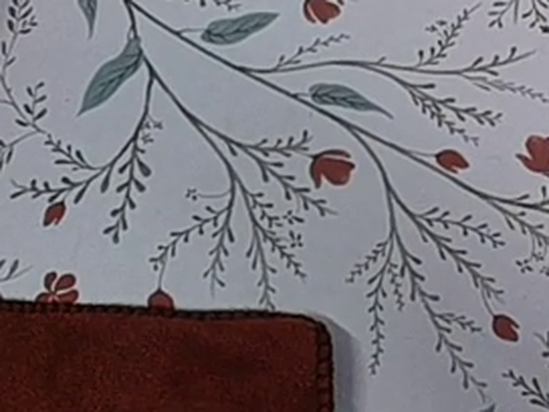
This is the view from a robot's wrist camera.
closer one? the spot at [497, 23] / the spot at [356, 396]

the spot at [356, 396]

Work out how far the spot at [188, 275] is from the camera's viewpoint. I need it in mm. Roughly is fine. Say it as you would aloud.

two hundred twenty-seven millimetres

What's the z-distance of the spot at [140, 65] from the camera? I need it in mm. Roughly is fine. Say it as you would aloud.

two hundred sixty-nine millimetres

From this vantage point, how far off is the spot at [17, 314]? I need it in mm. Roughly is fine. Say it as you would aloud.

two hundred twenty-seven millimetres

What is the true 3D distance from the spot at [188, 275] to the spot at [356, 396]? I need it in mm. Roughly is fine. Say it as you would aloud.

sixty-eight millimetres

